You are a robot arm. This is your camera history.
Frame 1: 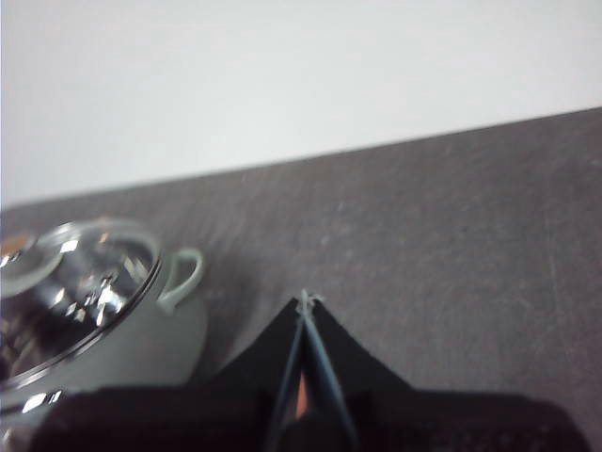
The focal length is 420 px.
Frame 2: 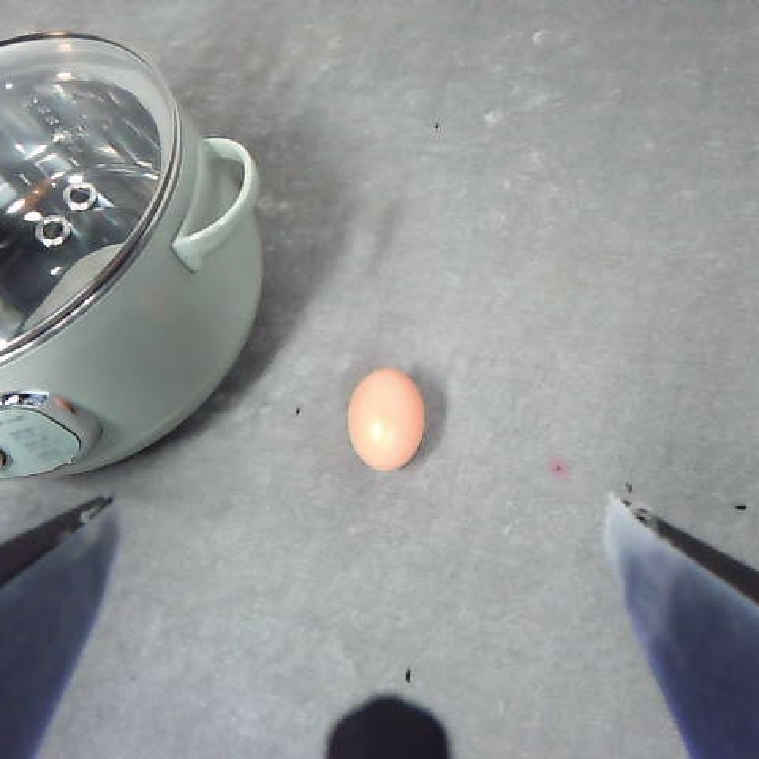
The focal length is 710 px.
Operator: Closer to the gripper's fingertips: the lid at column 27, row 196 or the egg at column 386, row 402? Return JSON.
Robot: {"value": "egg"}
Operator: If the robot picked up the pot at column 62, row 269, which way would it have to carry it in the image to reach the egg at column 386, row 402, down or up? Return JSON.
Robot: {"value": "down"}
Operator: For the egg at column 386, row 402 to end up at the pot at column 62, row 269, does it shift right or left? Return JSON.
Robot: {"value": "left"}
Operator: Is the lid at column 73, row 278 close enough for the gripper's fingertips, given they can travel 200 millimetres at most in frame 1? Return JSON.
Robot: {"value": false}
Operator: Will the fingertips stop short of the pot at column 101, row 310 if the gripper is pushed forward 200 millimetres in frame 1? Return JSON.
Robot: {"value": true}
